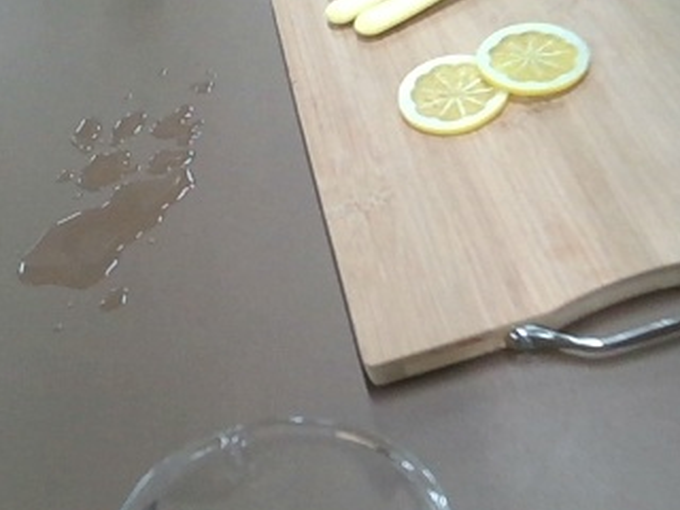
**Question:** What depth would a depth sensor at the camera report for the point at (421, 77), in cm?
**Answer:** Roughly 43.8 cm

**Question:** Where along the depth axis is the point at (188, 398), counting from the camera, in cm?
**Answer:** Roughly 36.9 cm

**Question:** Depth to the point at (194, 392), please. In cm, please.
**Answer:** Roughly 37.0 cm

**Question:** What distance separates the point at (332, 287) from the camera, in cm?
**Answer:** Roughly 38.9 cm

